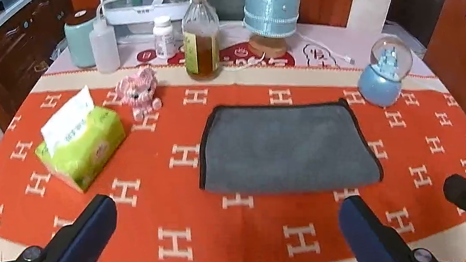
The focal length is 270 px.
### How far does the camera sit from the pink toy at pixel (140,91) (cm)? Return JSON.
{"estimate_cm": 46.2}

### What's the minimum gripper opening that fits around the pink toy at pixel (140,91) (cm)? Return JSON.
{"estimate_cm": 7.4}

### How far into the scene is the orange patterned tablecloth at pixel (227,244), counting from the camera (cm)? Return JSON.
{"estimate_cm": 33.0}

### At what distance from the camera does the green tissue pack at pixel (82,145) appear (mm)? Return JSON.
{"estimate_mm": 361}

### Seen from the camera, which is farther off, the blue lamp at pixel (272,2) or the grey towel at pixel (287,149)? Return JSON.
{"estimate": "blue lamp"}

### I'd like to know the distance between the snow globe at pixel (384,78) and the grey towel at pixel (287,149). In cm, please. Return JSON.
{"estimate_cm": 27.5}

